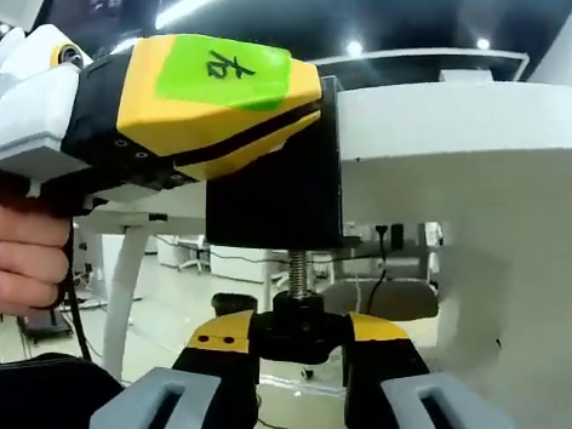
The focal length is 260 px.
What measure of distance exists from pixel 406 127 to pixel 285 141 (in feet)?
0.116

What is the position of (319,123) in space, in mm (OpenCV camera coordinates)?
(9, -26, 69)

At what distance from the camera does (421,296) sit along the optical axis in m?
0.817

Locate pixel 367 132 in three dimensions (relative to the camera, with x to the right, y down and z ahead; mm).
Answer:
(23, -23, 67)

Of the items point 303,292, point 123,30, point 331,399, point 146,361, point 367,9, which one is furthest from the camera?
point 367,9

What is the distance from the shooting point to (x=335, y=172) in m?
0.067

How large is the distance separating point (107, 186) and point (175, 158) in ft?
0.123

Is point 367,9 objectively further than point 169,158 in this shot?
Yes

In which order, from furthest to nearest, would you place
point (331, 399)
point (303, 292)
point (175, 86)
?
1. point (331, 399)
2. point (303, 292)
3. point (175, 86)

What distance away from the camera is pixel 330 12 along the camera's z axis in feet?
6.781

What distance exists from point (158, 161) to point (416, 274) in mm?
1324

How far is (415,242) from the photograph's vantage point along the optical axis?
1.151m

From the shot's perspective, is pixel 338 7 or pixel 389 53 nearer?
pixel 338 7

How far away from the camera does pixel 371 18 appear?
6.813ft

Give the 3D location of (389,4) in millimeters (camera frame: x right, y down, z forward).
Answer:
(1055, -2181, 1832)

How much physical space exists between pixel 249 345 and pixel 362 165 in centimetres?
7.1

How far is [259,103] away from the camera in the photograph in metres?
0.049

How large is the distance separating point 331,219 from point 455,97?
5.3 centimetres

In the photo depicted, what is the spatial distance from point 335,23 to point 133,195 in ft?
9.981

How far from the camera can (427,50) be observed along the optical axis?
2.322 m

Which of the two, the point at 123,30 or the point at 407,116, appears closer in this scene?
the point at 407,116

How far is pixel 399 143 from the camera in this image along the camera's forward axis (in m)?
0.063

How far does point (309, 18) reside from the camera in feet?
7.145
